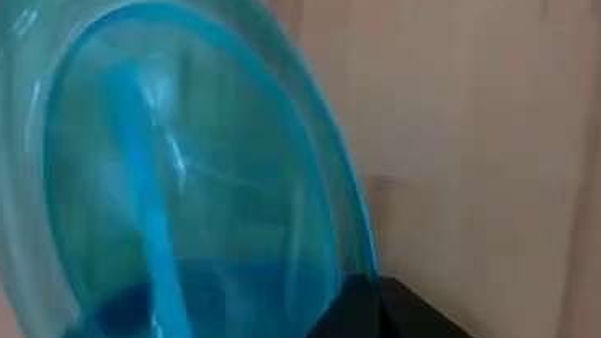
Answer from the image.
line length pixel 2,309 to pixel 526,245 (cm): 24.8
estimated depth of pixel 570,242 (cm): 19.1
distance to pixel 2,309 minus distance to pixel 474,106 (cm): 6.5
